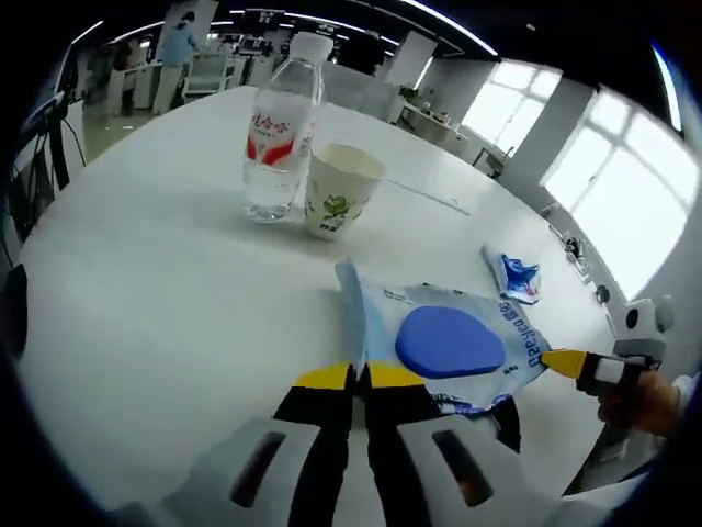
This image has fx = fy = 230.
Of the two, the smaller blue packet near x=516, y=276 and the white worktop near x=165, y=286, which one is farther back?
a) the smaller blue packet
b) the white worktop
a) the smaller blue packet
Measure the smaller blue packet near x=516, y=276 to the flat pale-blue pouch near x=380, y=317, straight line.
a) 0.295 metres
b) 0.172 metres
a) 0.295 metres
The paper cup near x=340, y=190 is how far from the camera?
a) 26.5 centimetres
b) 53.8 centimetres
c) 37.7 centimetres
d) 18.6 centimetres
d) 18.6 centimetres
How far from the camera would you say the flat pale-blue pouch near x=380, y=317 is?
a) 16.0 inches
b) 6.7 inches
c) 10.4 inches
b) 6.7 inches
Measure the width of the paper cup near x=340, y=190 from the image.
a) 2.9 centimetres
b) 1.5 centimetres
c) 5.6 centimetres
c) 5.6 centimetres
